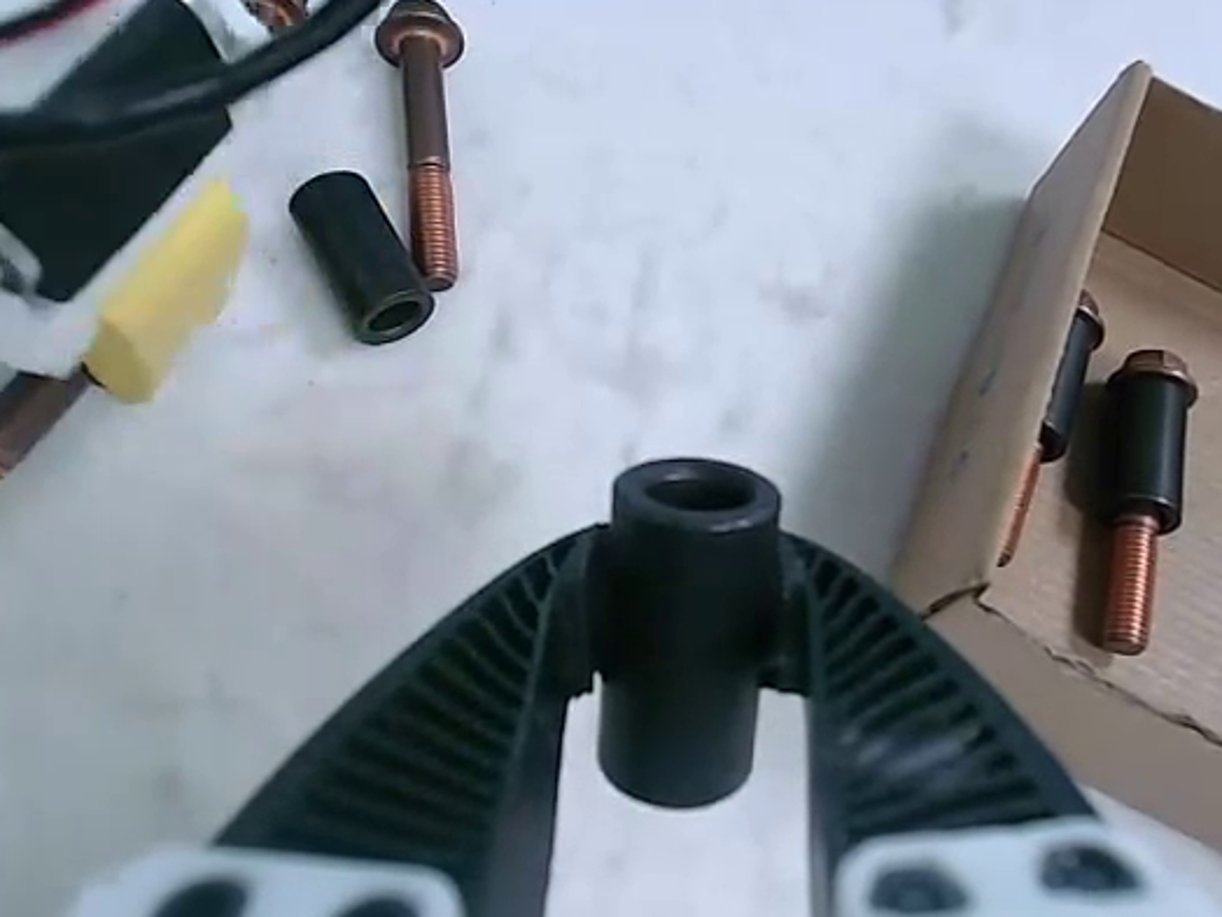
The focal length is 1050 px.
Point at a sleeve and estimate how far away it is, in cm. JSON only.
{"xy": [682, 698], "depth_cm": 12.3}
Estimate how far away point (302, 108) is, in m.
0.25
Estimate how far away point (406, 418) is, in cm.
22.0
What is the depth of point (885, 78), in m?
0.31
